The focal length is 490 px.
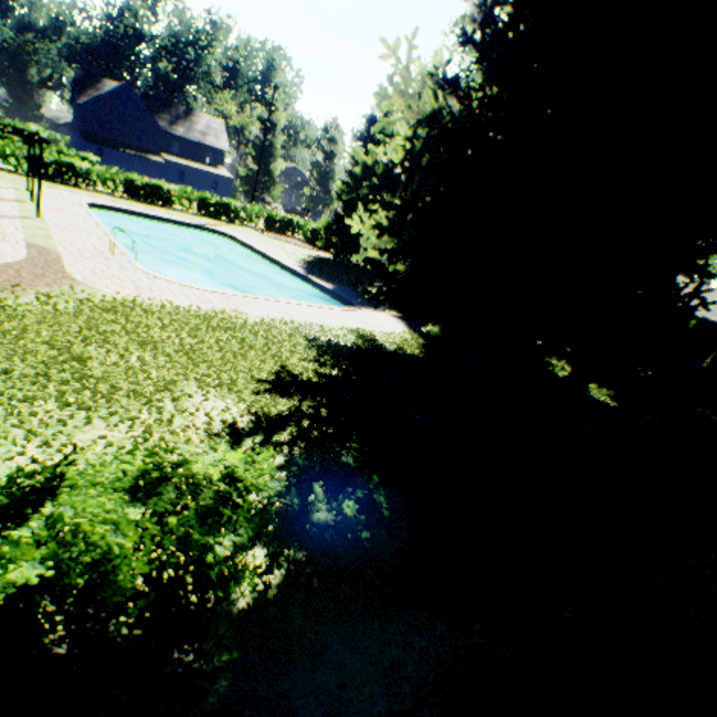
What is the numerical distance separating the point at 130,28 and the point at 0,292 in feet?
283

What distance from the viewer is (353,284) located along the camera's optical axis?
96.4 feet

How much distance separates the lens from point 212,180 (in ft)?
239

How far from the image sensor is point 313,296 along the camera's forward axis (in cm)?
2666

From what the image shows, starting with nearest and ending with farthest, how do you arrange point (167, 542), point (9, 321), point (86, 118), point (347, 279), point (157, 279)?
point (167, 542) < point (9, 321) < point (157, 279) < point (347, 279) < point (86, 118)

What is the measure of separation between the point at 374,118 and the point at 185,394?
1261 inches

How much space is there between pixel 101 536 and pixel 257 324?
12.5 m

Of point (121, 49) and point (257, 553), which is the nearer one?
point (257, 553)

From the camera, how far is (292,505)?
3.92m

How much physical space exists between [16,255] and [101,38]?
83.5 metres

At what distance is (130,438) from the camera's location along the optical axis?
7.11 meters

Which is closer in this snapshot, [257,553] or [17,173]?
[257,553]

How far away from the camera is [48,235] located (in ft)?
61.3

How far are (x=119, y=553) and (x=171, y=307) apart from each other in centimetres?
1185

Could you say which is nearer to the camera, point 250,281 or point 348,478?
point 348,478

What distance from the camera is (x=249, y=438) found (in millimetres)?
8222

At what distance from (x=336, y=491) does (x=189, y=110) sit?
3385 inches

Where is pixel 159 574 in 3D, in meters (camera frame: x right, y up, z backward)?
(-1.50, -1.61, -3.42)

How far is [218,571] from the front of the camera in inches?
129

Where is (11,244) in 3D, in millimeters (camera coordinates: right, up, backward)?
(-11556, 3730, -15715)

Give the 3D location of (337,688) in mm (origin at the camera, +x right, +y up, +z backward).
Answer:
(-206, -3064, -4278)

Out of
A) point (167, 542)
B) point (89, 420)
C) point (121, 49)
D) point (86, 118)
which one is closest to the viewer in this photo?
point (167, 542)

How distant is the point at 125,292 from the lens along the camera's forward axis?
14.4 meters
